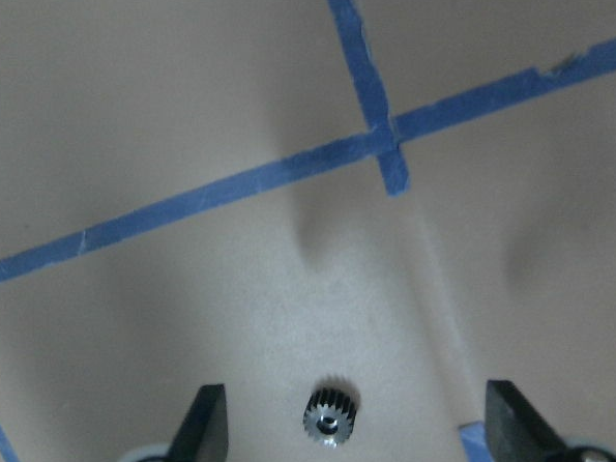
Please report the distance between the lens and the spot at (114,275).
21.8 centimeters

Which is closer to the camera if you compare the spot at (541,420) and the spot at (445,185)?
the spot at (541,420)

Guess how far the spot at (375,232) is from the lens.
18.8 centimeters

Along the viewing direction, how far away is the spot at (294,18)?
17.2 centimeters

How far does the camera sit from the spot at (46,111)?
20.3 centimeters

